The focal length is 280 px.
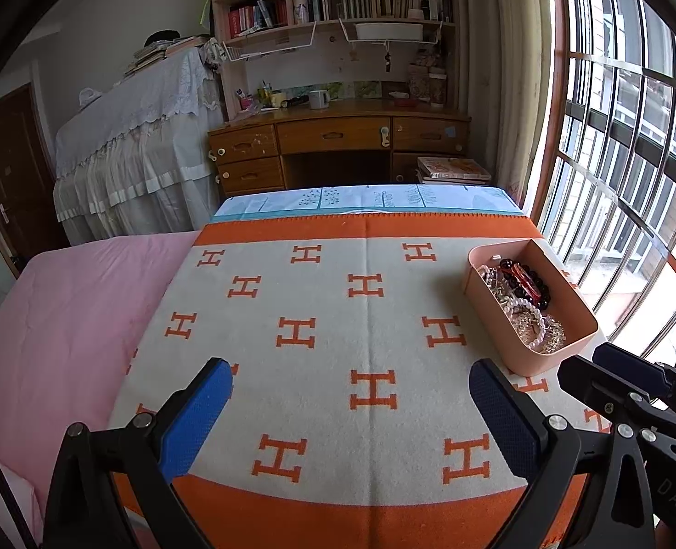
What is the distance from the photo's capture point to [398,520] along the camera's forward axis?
6.51 inches

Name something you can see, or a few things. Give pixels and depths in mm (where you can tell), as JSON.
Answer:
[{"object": "pink sheet", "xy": [74, 318]}, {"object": "cloth-covered piano", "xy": [133, 144], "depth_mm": 1090}, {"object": "wooden desk", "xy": [340, 144], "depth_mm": 1136}, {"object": "pink tray", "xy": [572, 310], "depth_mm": 270}]

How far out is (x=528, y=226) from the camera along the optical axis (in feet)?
1.49

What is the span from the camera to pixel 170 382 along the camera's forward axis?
0.933ft

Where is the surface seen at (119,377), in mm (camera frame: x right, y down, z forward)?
(-452, 206, 422)

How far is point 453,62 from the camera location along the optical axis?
1.03 meters

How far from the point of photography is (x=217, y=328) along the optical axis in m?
0.34

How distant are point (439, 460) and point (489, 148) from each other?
110.6 centimetres

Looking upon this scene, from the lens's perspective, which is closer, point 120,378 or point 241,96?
point 120,378

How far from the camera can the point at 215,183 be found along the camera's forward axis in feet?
4.46

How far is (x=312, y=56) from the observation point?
126.3 cm

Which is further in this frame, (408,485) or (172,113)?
(172,113)

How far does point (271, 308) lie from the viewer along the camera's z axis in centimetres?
36.2

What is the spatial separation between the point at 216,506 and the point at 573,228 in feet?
3.98

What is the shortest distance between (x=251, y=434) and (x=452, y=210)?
0.50 metres

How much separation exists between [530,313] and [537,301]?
0.069 ft

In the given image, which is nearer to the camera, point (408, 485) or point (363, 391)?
point (408, 485)

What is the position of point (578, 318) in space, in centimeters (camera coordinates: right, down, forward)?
(30.5, 5.4, 25.8)
